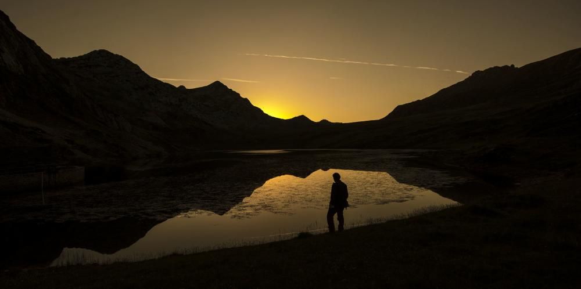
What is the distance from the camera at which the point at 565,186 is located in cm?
2964

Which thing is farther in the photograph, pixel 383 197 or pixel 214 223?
pixel 383 197

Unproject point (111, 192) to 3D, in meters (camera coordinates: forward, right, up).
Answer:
(47.84, -23.84, -6.40)

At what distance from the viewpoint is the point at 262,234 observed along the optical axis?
25.5 m

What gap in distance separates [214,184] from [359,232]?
38.2m

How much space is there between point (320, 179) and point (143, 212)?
30916 mm

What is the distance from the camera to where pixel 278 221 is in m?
29.6

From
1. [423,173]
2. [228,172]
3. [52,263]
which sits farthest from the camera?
[228,172]

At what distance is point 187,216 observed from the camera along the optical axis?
107 ft

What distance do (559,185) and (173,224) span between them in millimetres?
32981

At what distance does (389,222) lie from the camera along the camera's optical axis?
74.4 feet

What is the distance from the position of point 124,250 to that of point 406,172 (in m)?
51.5

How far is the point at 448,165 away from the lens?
250 feet

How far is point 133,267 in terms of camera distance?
17.0 m

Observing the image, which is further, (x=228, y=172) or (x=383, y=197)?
(x=228, y=172)

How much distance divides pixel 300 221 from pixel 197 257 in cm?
1236

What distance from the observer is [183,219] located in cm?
3125

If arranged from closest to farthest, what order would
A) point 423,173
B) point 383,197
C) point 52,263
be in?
point 52,263 → point 383,197 → point 423,173

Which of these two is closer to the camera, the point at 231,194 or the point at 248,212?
the point at 248,212

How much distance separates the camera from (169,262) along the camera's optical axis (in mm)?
17406

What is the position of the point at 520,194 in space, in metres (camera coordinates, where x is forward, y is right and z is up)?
(26.89, 17.23, -3.73)

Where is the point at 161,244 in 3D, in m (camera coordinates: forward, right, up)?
(24.08, -8.64, -6.73)

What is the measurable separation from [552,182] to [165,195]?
43.0 m
